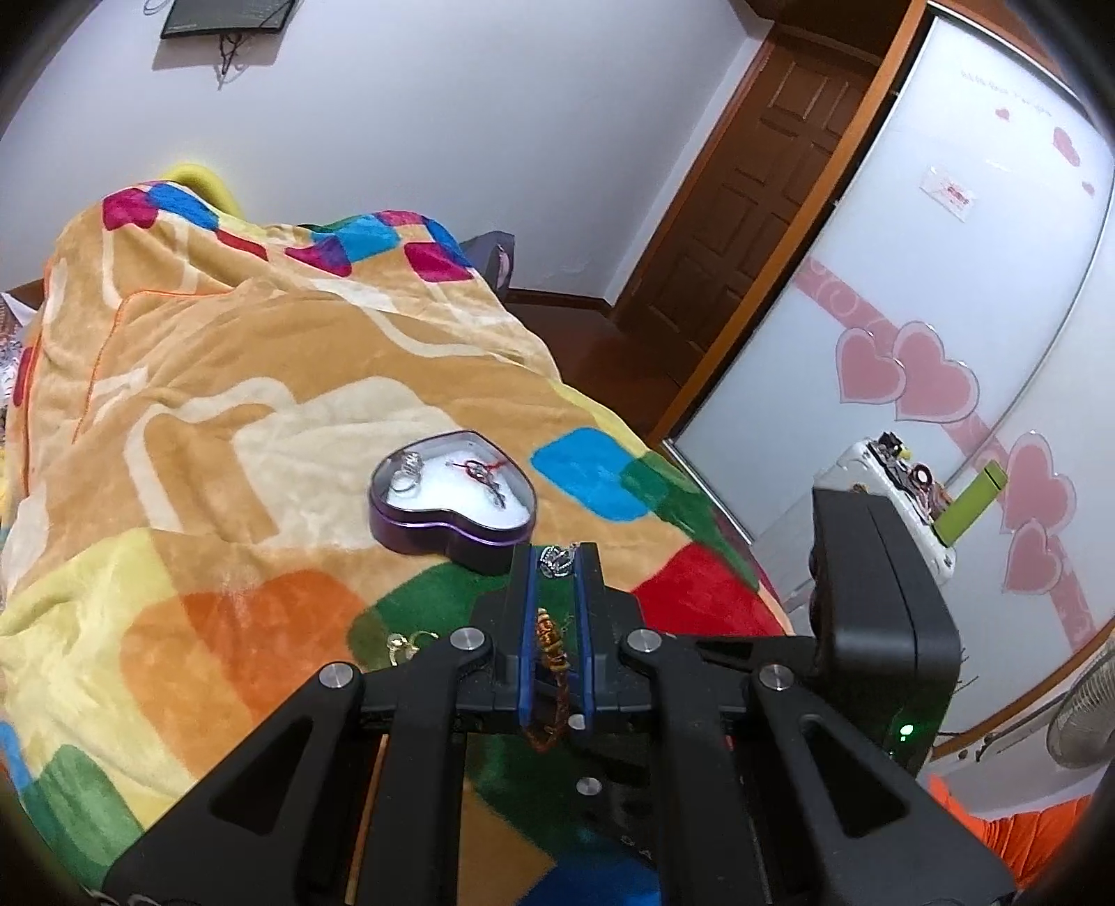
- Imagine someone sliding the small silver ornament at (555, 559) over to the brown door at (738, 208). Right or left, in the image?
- Right
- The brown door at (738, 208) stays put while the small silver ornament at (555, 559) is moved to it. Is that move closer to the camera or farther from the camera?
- Farther
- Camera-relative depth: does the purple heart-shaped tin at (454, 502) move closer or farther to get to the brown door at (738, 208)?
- Farther
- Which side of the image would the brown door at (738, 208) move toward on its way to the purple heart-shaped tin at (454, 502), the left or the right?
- Left
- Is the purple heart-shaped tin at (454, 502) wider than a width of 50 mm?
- Yes
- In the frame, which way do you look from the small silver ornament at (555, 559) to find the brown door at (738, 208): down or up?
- Up
